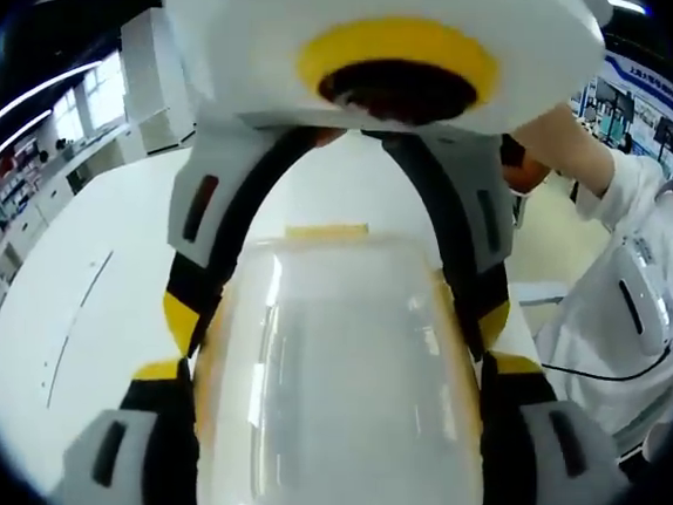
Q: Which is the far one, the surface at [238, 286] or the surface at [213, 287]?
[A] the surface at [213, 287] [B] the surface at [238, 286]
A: B
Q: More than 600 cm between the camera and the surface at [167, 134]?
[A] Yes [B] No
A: B
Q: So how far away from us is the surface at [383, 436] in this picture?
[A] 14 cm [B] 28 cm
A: A
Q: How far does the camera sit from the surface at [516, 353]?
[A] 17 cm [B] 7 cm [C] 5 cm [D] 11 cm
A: A
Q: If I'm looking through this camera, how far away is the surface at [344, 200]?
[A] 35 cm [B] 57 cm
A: A
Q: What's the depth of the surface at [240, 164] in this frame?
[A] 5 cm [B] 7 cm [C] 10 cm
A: B
